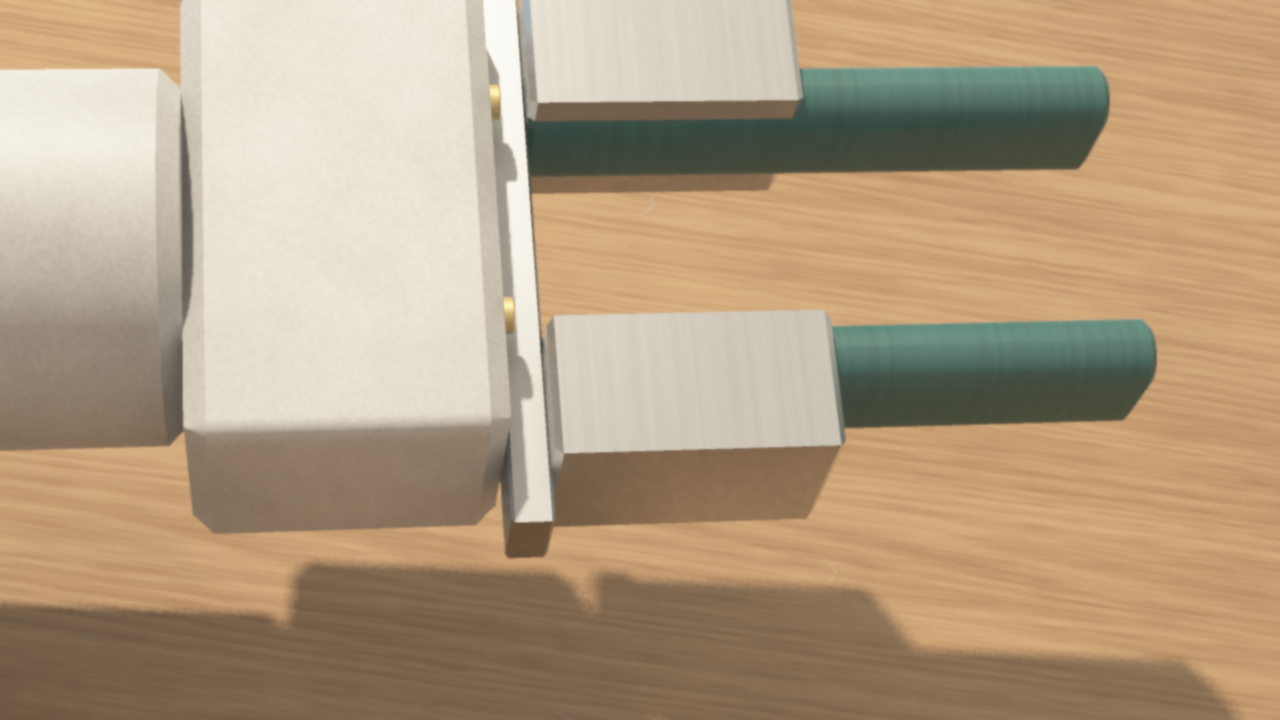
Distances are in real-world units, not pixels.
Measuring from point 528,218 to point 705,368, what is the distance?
0.118ft

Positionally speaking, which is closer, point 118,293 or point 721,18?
point 118,293

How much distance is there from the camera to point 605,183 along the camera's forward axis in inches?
15.38

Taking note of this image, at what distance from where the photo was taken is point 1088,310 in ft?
1.735

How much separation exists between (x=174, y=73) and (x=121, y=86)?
0.642ft

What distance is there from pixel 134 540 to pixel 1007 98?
0.164m

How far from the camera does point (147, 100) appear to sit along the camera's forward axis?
34.8 cm

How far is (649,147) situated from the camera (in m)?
0.380

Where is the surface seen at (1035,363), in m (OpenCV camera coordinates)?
(0.056, 0.001, 0.363)

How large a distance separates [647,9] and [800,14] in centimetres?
23.3

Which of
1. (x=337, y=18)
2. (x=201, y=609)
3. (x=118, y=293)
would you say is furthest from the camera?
(x=201, y=609)

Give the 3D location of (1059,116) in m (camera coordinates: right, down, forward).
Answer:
(0.063, -0.036, 0.383)

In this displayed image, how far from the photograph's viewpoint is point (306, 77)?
1.178ft

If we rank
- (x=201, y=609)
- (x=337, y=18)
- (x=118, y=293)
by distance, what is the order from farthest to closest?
(x=201, y=609)
(x=337, y=18)
(x=118, y=293)

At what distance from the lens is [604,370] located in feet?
1.149

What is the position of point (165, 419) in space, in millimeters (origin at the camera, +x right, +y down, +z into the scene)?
(-65, 8, 351)

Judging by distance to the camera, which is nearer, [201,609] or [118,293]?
[118,293]

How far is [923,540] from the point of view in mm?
464

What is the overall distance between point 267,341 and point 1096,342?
11.7 cm

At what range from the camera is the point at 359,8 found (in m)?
0.365

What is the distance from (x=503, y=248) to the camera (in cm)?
36.4

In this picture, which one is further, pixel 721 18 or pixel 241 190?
pixel 721 18

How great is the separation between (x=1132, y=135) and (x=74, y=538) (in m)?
0.273
